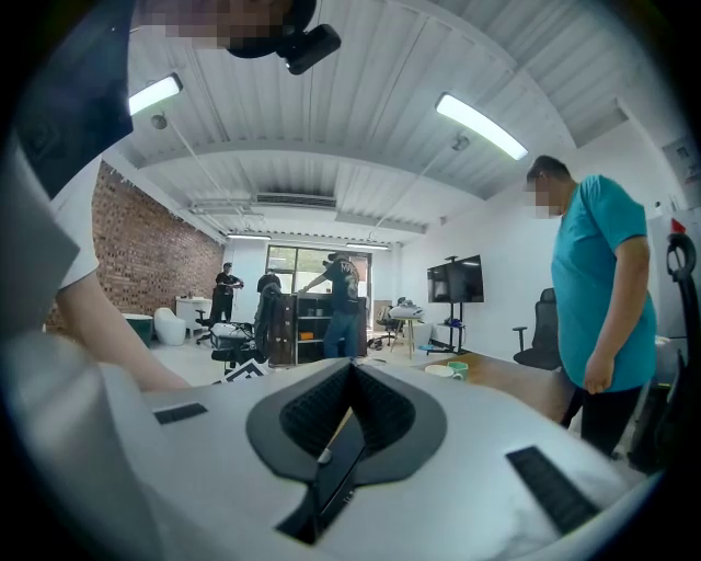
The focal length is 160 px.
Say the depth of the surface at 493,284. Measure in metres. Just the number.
2.17
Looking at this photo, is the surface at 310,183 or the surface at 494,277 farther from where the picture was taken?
surface at 310,183
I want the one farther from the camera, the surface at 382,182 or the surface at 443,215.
surface at 443,215
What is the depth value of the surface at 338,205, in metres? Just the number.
3.32
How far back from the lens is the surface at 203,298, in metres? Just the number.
3.43
